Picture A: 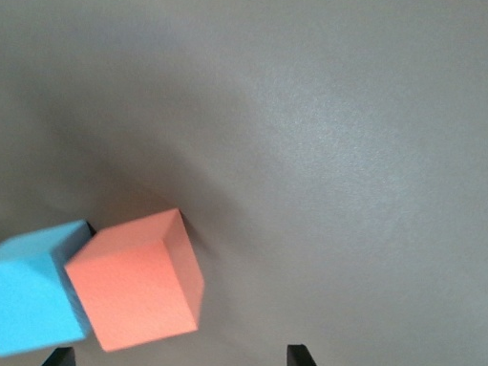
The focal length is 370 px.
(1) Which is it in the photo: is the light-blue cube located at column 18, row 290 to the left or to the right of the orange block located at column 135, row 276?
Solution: left
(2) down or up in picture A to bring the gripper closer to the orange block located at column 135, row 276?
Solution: up
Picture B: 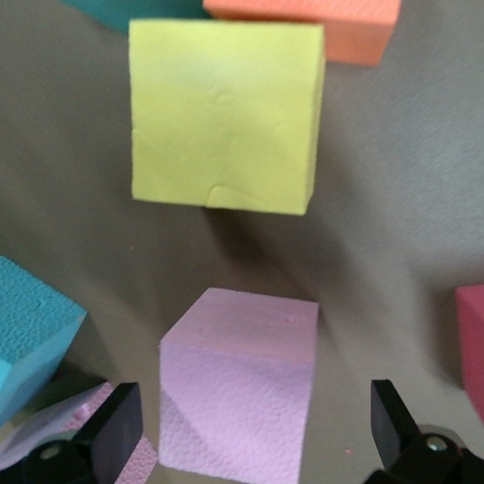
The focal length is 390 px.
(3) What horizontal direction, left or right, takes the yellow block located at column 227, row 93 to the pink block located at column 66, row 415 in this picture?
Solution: left
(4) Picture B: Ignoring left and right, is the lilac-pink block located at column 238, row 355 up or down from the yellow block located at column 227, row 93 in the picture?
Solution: down
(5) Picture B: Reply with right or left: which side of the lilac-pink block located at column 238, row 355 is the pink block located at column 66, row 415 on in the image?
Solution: left
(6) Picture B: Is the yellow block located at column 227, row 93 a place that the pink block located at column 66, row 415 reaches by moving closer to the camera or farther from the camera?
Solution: closer
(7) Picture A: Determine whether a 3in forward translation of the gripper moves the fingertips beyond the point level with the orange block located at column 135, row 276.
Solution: yes
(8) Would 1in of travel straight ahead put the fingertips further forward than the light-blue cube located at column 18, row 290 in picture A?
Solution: no
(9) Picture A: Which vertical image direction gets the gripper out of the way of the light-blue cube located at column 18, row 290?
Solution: down
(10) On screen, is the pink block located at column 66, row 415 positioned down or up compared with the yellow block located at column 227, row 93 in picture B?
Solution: down
